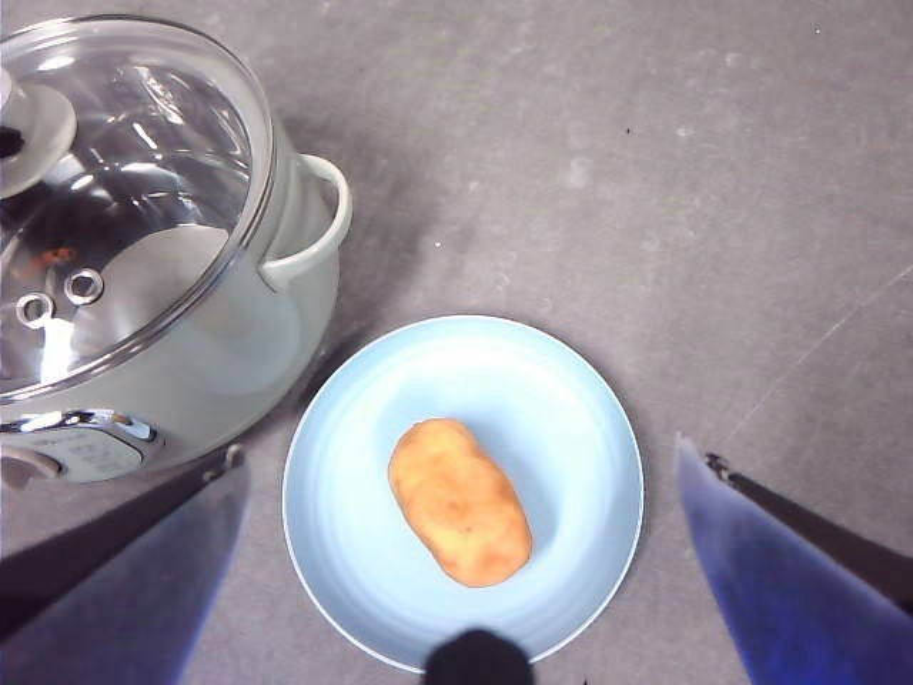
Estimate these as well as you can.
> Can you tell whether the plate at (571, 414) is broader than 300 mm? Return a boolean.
false
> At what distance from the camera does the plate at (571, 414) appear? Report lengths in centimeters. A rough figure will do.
38
